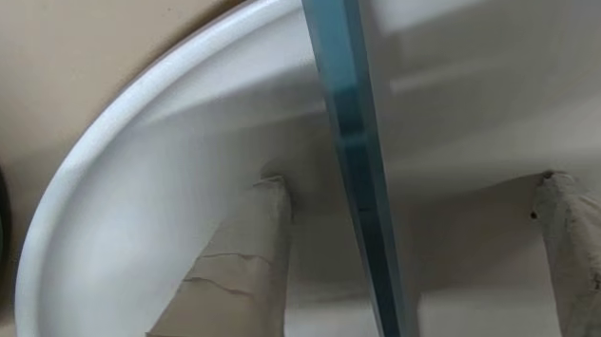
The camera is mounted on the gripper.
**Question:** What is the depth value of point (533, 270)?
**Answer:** 135 millimetres

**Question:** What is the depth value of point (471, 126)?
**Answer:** 113 millimetres

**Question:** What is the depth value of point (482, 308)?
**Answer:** 143 millimetres

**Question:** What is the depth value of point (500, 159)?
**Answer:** 117 millimetres

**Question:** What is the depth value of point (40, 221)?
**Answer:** 121 millimetres

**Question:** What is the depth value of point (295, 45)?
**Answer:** 105 millimetres

